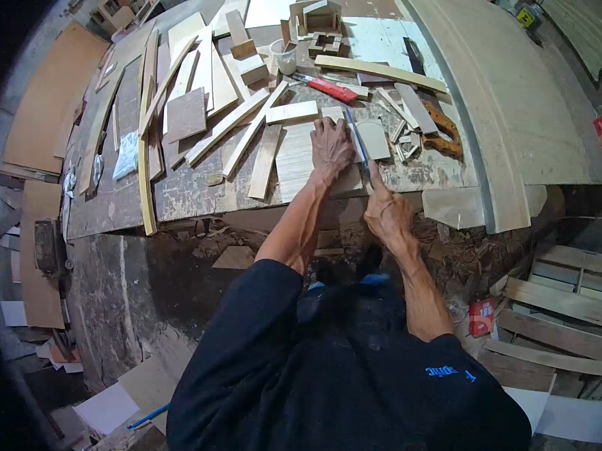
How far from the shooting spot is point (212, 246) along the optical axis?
1.39 meters

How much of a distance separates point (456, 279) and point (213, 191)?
1472 mm

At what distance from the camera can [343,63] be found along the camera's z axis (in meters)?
0.51

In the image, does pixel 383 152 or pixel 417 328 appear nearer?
pixel 417 328

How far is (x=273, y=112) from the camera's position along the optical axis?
0.49 m

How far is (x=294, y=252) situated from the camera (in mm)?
317

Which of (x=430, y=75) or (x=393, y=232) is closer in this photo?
(x=393, y=232)

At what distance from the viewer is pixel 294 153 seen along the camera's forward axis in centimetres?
48.7

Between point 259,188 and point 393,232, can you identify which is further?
point 259,188

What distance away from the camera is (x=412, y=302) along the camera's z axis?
332 mm

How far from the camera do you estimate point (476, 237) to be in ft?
4.00

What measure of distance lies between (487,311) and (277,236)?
155.7 cm

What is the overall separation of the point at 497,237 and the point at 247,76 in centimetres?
172.1

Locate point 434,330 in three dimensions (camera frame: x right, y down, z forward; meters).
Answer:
(0.210, 0.173, 0.299)

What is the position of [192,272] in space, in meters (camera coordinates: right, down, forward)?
(-0.754, 0.317, 1.443)

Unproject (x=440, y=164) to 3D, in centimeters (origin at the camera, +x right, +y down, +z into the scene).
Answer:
(33.8, -15.3, 47.6)

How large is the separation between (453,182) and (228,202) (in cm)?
54.6

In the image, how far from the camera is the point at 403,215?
361mm

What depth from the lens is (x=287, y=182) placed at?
48.5 cm

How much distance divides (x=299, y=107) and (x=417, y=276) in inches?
17.07

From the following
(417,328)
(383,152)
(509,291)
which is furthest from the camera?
(509,291)

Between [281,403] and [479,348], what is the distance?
6.008ft

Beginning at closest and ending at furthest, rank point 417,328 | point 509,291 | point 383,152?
1. point 417,328
2. point 383,152
3. point 509,291
